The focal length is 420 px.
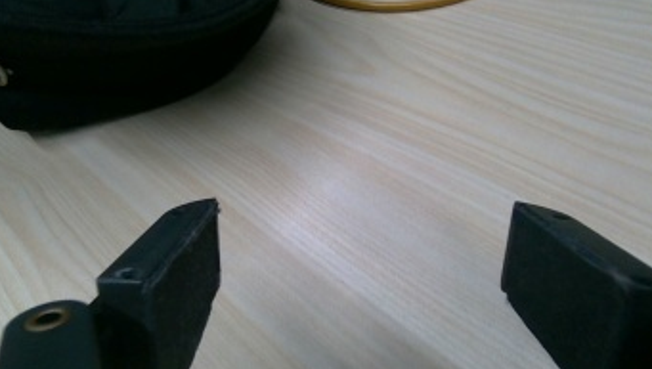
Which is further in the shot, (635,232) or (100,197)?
(100,197)

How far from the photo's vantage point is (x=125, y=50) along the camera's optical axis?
0.578 feet

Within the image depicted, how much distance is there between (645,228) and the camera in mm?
148

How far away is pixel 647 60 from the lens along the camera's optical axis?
0.207 meters

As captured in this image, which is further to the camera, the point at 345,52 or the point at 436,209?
the point at 345,52

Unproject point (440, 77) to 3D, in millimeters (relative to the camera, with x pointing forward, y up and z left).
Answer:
(212, 54, -58)

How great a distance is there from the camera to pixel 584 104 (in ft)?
0.627

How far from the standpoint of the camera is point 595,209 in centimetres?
15.5

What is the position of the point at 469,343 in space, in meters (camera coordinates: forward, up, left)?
(0.130, -0.050, -0.045)

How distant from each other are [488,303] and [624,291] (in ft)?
0.256

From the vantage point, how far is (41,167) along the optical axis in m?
0.196

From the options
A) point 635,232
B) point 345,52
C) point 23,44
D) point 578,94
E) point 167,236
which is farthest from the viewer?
point 345,52

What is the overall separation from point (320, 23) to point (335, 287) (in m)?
0.171

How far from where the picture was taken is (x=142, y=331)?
0.063 m

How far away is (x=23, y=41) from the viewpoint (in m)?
0.166

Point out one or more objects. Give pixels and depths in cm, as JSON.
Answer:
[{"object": "cap", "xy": [88, 29], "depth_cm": 16.9}]

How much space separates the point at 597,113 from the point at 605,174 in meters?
0.037

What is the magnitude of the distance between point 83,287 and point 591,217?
0.192 m
